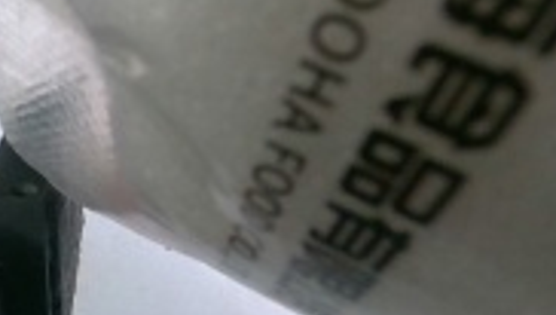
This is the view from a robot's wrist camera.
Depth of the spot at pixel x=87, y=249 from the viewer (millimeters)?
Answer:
~237 millimeters
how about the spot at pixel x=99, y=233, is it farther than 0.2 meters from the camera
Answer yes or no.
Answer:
yes
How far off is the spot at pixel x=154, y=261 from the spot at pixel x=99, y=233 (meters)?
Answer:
~0.024 meters
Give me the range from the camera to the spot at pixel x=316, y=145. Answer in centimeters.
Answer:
~5.3 centimeters
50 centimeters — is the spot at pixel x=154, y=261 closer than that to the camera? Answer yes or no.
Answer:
yes
